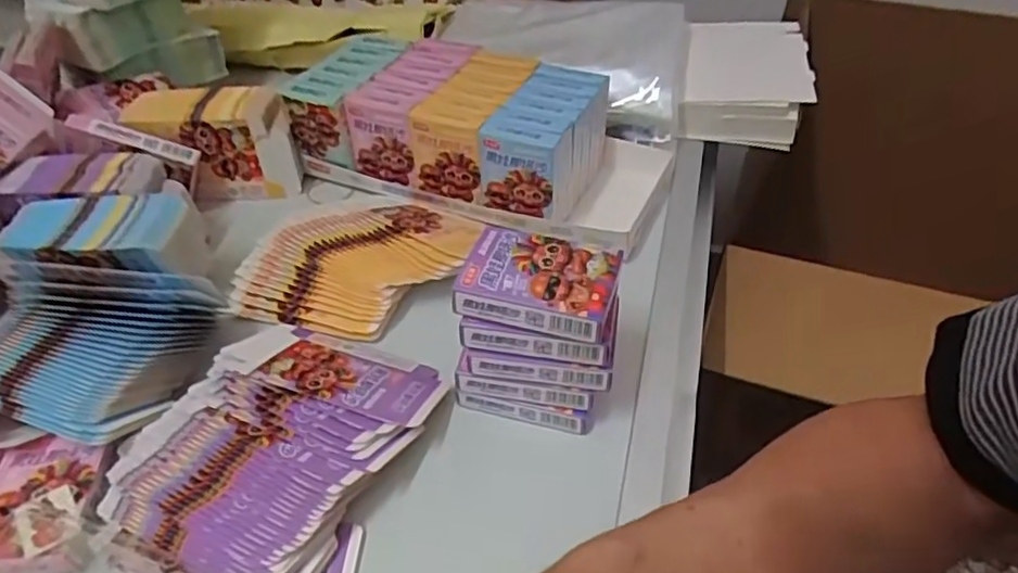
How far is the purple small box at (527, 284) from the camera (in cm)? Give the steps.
Opposite edges: (461, 269), (614, 304)
Actual span ~ 9.5 cm
Apparent span = sqrt((614 - 461)**2 + (304 - 269)**2) = 157 px
Focal length ~ 700 px
Distance from the camera = focal length * actual span / apparent span = 700 * 9.5 / 157 = 42.4 cm
